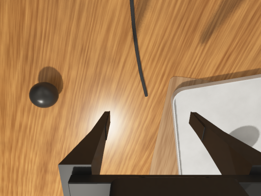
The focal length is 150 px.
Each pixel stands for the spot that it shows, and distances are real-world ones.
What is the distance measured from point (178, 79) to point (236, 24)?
111mm

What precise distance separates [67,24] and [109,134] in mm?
202

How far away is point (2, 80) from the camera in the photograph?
26.9 cm

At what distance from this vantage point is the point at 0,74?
0.265 metres

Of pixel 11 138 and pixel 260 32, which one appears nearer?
pixel 260 32

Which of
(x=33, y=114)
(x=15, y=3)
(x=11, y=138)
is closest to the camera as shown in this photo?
(x=15, y=3)

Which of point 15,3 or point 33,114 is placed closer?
point 15,3

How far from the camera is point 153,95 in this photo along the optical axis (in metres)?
0.271

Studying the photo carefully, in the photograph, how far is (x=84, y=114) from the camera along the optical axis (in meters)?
0.289

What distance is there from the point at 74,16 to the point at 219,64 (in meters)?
0.235

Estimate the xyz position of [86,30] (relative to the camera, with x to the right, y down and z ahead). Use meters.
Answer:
(-0.067, -0.102, 0.235)

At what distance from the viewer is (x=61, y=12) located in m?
0.227

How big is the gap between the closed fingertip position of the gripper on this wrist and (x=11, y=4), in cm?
25.6

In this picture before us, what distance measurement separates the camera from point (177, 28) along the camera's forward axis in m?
0.230

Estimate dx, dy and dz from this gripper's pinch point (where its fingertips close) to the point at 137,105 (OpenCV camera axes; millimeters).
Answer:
(-9, -8, 107)

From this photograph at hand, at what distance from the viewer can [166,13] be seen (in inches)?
8.76

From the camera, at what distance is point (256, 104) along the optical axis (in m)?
0.266

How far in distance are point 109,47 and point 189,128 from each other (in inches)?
7.96

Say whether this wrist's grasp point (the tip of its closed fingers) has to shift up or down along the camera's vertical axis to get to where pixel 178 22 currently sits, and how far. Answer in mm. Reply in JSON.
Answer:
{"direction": "up", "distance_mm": 132}

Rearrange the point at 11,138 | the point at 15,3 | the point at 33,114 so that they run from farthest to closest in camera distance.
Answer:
the point at 11,138 > the point at 33,114 > the point at 15,3

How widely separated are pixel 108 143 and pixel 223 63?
0.822ft

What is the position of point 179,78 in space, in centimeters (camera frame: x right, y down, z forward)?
(8.2, -3.3, 25.7)

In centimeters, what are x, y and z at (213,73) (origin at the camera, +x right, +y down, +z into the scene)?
(13.6, -4.1, 25.3)

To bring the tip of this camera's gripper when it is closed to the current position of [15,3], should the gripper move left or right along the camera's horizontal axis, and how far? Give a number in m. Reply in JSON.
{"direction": "left", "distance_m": 0.188}

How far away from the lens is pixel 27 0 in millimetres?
222

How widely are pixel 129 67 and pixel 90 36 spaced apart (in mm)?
76

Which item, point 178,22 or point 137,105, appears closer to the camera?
point 178,22
